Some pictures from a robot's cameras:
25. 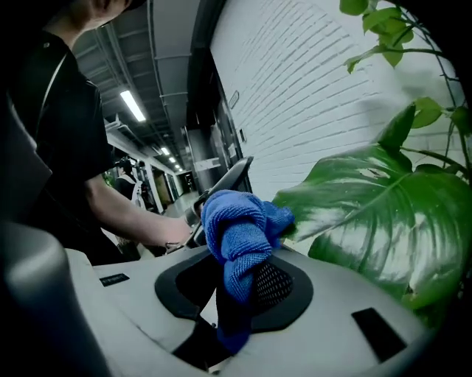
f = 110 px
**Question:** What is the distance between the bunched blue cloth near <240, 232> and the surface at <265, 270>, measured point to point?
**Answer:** 0.03 metres

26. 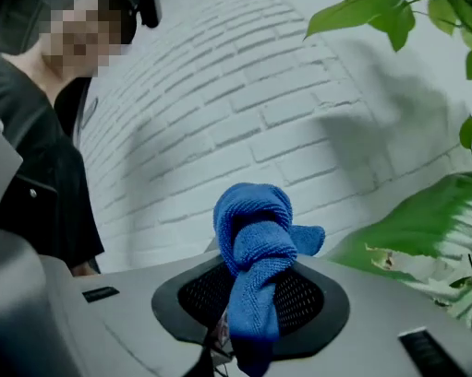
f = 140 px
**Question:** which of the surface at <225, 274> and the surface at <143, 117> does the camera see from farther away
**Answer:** The surface at <143, 117>

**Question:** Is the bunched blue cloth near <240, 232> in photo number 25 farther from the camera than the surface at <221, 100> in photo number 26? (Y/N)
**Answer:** N

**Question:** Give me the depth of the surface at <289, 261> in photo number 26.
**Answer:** 0.07 metres

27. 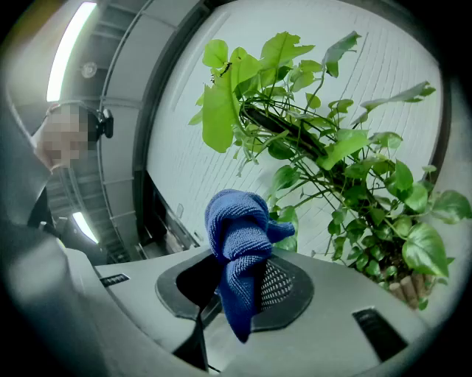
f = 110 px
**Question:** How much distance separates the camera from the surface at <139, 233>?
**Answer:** 2.84 metres

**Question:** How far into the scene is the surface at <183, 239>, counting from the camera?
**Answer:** 2.20 metres

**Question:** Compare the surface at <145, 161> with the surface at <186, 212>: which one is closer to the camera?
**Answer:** The surface at <186, 212>

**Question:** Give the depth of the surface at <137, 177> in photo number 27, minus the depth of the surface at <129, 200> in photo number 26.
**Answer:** 1.61 metres

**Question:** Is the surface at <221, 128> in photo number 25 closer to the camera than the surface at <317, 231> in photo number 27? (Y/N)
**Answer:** N

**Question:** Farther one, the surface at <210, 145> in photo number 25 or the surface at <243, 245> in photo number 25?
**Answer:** The surface at <210, 145> in photo number 25

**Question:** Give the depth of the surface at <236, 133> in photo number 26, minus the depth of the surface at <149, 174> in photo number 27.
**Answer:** -1.72 metres

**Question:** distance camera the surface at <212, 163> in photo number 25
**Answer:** 3.28 metres

